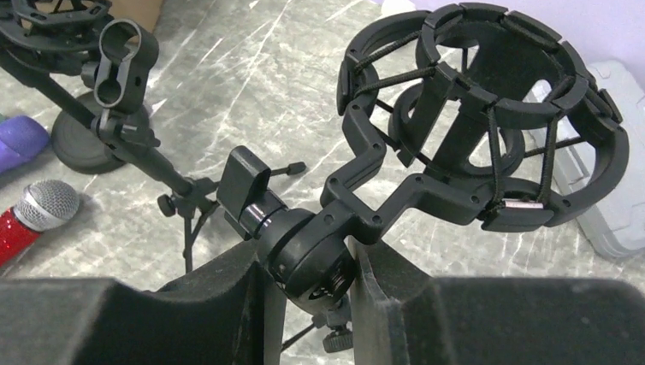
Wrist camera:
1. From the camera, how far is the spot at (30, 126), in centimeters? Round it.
approx. 42 cm
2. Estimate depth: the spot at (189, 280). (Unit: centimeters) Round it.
approx. 8 cm
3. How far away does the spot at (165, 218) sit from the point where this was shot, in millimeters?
approx. 411 mm
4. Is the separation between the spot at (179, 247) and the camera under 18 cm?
no
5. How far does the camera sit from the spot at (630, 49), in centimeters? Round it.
approx. 38 cm
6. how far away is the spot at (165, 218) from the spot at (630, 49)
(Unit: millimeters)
approx. 531 mm
